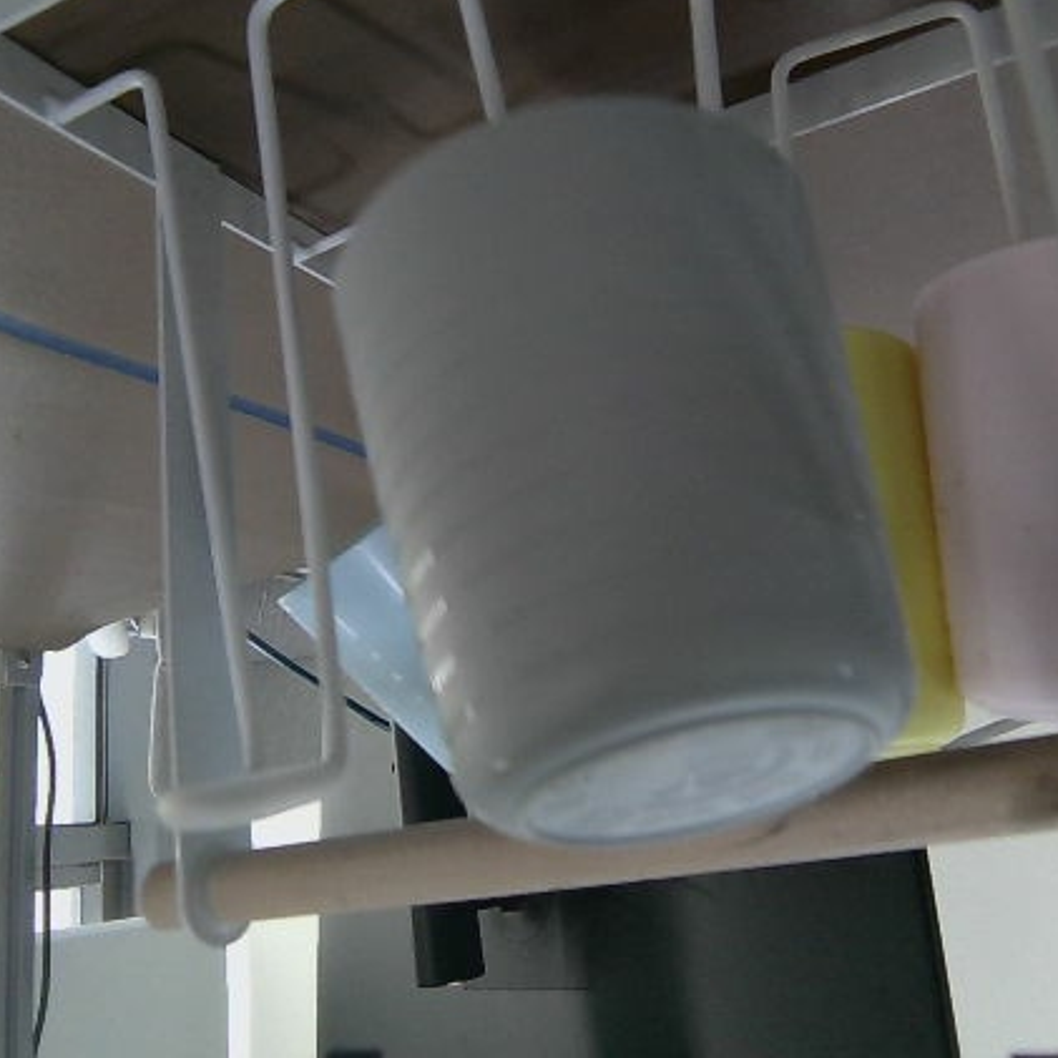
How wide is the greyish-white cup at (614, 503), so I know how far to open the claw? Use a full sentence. The real-world width of the greyish-white cup at (614, 503) is close to 5.7 cm.
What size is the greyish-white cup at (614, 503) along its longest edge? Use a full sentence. The object referred to as the greyish-white cup at (614, 503) is roughly 9.1 cm long.
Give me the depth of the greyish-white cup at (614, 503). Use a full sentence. The camera's distance to the greyish-white cup at (614, 503) comes out to 11.8 cm.
